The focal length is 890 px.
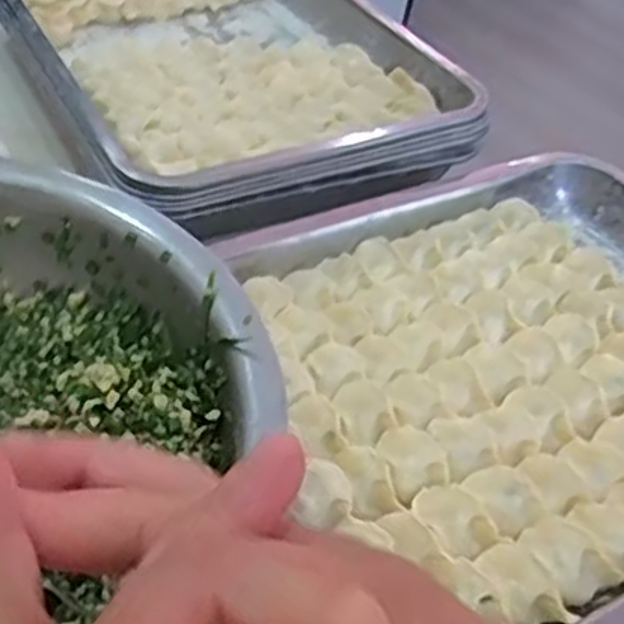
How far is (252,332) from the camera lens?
418mm

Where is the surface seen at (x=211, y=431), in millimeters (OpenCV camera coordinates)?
(-47, 55, 415)

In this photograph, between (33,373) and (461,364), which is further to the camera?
(461,364)

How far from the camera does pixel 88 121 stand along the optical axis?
1.959ft

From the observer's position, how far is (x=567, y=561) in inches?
17.94

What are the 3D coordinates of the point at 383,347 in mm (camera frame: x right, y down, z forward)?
(40, 20, 526)

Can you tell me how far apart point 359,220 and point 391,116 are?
0.107 metres

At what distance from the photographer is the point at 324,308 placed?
0.556m

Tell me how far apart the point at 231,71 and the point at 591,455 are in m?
0.396

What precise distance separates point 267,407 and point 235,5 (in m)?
0.557

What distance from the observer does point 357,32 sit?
764mm

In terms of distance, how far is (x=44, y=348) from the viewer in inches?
18.18

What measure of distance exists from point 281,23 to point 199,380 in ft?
1.607

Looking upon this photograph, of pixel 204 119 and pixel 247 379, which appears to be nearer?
pixel 247 379

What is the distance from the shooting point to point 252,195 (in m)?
0.584

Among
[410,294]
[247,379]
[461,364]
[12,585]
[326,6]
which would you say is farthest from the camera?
[326,6]

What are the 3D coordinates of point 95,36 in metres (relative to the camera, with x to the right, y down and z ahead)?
(-0.190, -0.244, 0.765)

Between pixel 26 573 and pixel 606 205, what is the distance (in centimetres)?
59.7

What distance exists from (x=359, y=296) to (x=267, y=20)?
357 millimetres

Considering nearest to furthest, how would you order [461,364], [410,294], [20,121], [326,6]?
[461,364] < [410,294] < [20,121] < [326,6]

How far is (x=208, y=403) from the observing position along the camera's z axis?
0.419 metres

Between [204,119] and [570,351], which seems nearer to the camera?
[570,351]

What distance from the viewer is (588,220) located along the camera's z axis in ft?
2.271
